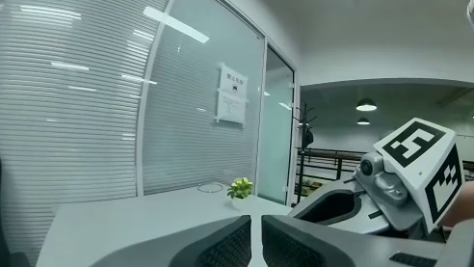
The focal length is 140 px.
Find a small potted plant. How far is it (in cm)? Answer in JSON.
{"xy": [240, 190], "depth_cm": 66.9}
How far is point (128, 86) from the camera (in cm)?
59.3
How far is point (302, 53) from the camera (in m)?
2.33
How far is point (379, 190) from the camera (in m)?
0.11
